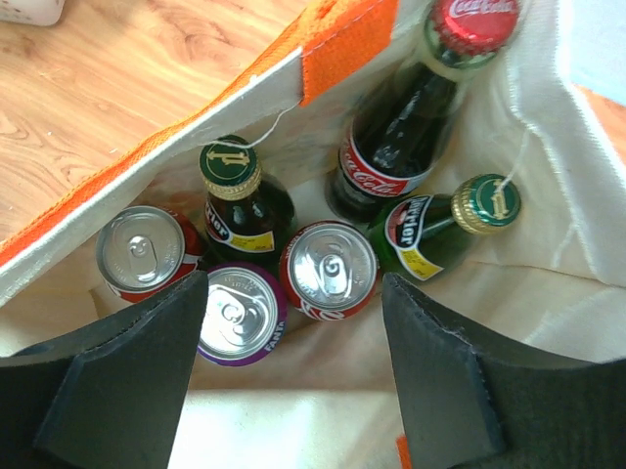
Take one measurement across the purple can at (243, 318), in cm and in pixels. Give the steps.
Actual span ≈ 6.0 cm
Opposite edges: (237, 365), (251, 265)
Span in pixels = √((251 - 237)² + (365 - 265)²) = 101 px
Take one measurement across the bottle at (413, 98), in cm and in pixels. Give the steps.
Actual span ≈ 3.8 cm
Opposite edges: (385, 81), (453, 122)
Span in pixels = √((453 - 385)² + (122 - 81)²) = 79 px
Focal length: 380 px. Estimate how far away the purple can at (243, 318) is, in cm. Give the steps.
Distance from the camera = focal length · actual span / span in pixels = 380 · 6.0 / 101 = 22.6 cm
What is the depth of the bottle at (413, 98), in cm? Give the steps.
Distance from the camera = focal length · actual span / span in pixels = 380 · 3.8 / 79 = 18.3 cm
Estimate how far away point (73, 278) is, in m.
0.281
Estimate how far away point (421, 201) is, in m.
0.232
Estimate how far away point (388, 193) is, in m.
0.240
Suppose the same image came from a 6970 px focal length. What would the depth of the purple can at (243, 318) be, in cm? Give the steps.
Distance from the camera = focal length · actual span / span in pixels = 6970 · 6.0 / 101 = 414.1 cm
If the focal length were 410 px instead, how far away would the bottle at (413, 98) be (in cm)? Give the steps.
Distance from the camera = focal length · actual span / span in pixels = 410 · 3.8 / 79 = 19.7 cm
